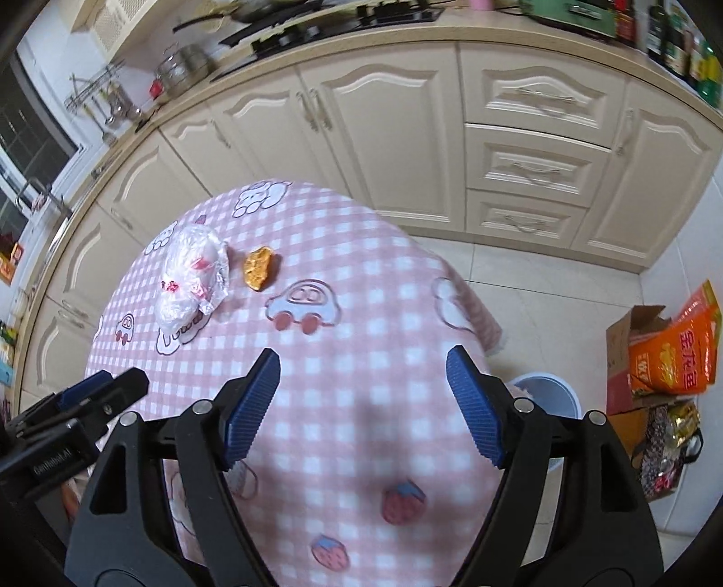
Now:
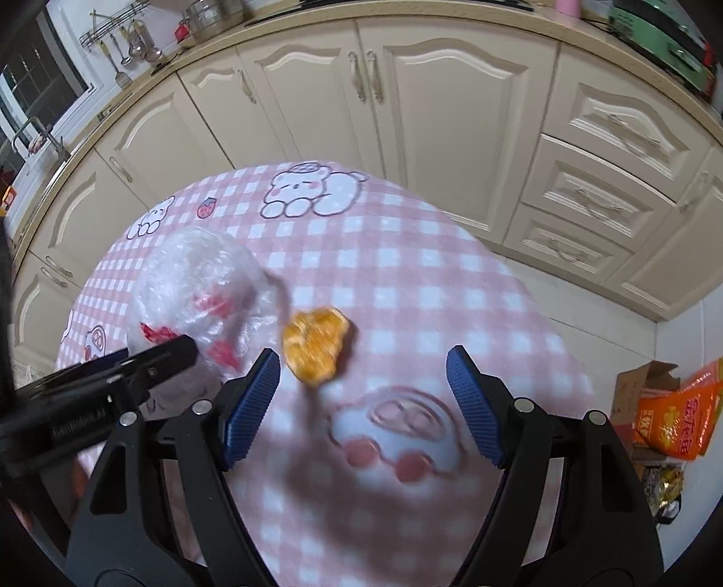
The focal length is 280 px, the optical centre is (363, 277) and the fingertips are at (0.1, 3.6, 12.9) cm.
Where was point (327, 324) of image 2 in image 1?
[264, 256]
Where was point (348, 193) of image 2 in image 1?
[280, 193]
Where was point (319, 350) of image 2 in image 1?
[261, 271]
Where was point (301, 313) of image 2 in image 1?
[252, 253]
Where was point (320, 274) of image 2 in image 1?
[264, 238]
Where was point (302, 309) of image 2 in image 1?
[253, 252]
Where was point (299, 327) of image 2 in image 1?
[252, 262]
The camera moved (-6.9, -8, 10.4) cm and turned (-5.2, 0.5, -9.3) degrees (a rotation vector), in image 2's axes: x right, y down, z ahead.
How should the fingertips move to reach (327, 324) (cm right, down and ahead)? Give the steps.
In image 1: (264, 256)
Lens distortion: small
With the camera's turn undone = (264, 256) rotated by (5.2, -0.5, 9.3) degrees = (267, 214)
Disparity in y = 214 − 324 = -110 px
Pixels from centre = 214 − 277 = -63 px
Depth = (focal length × move down − pixels from centre × move ahead) ÷ disparity = (280 × (-8) − (-63) × 10.4) ÷ (-110) = (-2240 − (-655.2)) ÷ (-110) = -1584.8 ÷ (-110) = 14.4 cm
Right of the camera = (x − centre x) × depth ÷ focal length = (327 − 363) × 14.4 ÷ 280 = -1.9 cm
Down from the camera = (y − centre y) × depth ÷ focal length = (324 − 277) × 14.4 ÷ 280 = 2.4 cm
From the fingertips = (right, down, depth) − fingertips = (-1.9, 2.4, 14.4) − (0.1, 3.6, 12.9) = (-2.0, -1.2, 1.5) cm
Between the fingers? no
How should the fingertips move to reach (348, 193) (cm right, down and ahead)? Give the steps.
In image 1: (280, 193)
Lens distortion: too large to triangulate
Depth by eye ≈ 18.7 cm
Right of the camera ≈ -1.1 cm
Down from the camera ≈ -5.8 cm
From the fingertips = (right, down, depth) − fingertips = (-1.1, -5.8, 18.7) − (0.1, 3.6, 12.9) = (-1.2, -9.4, 5.8) cm
Between the fingers? no
